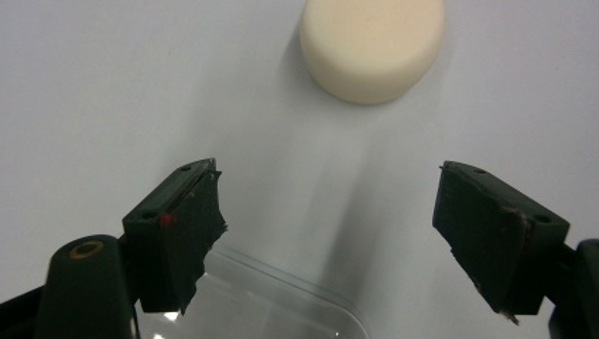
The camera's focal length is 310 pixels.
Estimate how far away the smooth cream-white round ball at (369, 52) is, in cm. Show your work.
Real size ≈ 6.0 cm
Edge pixels: (303, 52), (437, 52)
Size in pixels = 437 − 303 = 134 px
Depth = focal length × real size / size in pixels = 310 × 6.0 / 134 = 13.9 cm
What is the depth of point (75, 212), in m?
0.175
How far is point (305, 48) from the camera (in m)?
0.143
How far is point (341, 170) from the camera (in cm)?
16.1
